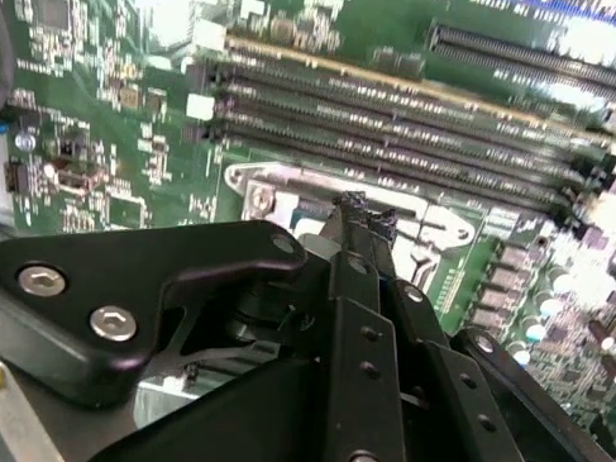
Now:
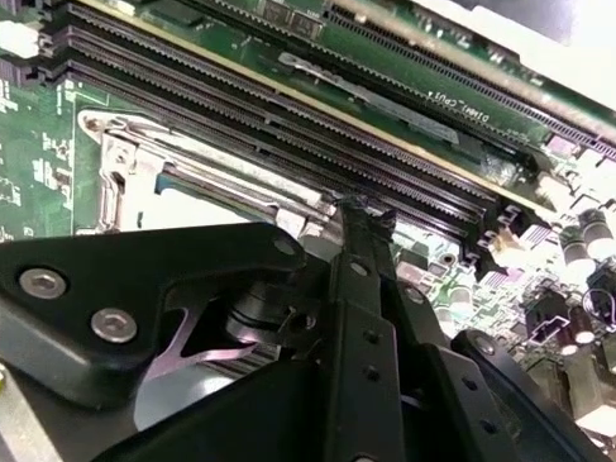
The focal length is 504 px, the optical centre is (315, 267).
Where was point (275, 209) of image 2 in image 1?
hidden
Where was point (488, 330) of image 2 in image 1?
[587, 306]
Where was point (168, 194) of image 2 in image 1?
[302, 224]
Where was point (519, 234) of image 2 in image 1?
[607, 189]
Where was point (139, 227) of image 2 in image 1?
hidden
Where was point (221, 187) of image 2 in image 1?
hidden
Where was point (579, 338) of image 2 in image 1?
out of view
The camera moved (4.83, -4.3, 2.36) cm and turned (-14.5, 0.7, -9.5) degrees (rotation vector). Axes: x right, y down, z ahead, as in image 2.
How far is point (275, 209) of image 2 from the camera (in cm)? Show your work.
In image 1: hidden, so can't triangulate
Depth by eye ≈ 16.7 cm
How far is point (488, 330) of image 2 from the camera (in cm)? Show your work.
In image 1: (587, 306)
Lens distortion: small
Without the rotation = (587, 306) rotated by (14.5, -0.7, 9.5) degrees = (580, 222)
Shift in y = 222 - 330 = -108 px
Pixels from centre = 222 - 267 = -45 px
Depth = (focal length × move down - pixels from centre × move ahead) / shift = (504 × (-4.3) - (-45) × 2.36) / (-108) = (-2167.2 - (-106.2)) / (-108) = -2061 / (-108) = 19.1 cm
